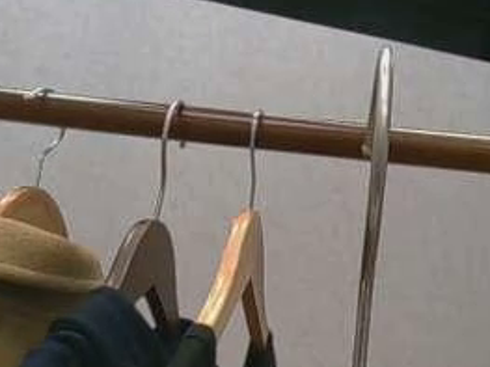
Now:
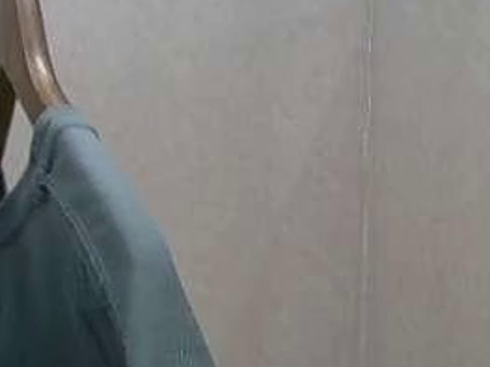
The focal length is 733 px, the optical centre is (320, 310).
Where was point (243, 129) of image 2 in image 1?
[486, 222]
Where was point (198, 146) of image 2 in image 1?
[442, 238]
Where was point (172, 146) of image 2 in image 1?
[417, 237]
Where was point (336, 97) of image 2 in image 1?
out of view
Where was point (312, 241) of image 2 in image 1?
out of view
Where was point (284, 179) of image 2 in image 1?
out of view
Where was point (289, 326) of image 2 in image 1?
out of view
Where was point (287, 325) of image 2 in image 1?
out of view
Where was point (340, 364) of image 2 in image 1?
out of view
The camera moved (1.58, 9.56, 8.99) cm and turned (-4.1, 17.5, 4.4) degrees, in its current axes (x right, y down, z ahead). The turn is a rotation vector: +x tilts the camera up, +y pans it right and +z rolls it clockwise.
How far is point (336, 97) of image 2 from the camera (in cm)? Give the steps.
Match in image 1: out of view, so can't triangulate
Estimated depth ≈ 226.6 cm
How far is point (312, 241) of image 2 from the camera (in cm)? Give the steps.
Match in image 1: out of view, so can't triangulate
Estimated depth ≈ 224.3 cm
